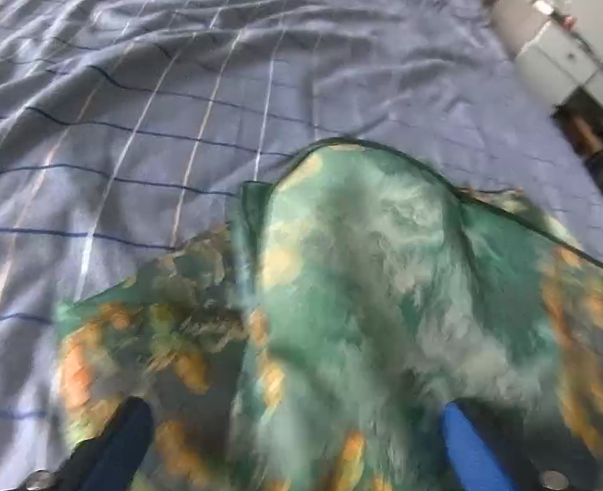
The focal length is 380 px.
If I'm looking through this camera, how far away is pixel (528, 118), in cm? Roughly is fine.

68

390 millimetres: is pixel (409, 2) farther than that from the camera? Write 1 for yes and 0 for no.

1

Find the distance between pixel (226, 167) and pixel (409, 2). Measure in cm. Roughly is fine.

106

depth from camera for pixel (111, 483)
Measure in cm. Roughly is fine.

7

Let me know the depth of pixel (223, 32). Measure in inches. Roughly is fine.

14

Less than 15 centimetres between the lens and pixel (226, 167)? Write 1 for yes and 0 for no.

0

